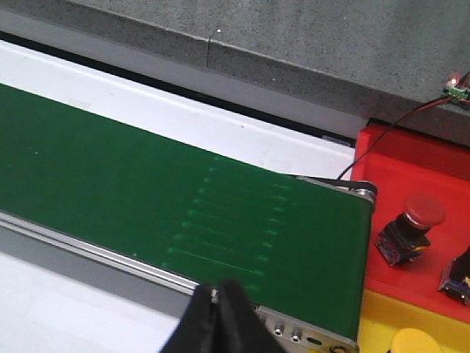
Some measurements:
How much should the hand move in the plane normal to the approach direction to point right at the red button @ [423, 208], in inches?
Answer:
Aligning the claw with the red button @ [423, 208] in the end effector's frame takes 7.5 inches right and 3.1 inches down.
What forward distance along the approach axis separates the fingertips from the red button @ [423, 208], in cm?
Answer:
I'd say 27.9 centimeters.
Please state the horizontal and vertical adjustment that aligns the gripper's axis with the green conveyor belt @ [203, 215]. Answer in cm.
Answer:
Move the gripper 1.4 centimeters left and 7.7 centimeters down.
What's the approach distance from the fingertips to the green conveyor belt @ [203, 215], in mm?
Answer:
Approx. 254 millimeters.
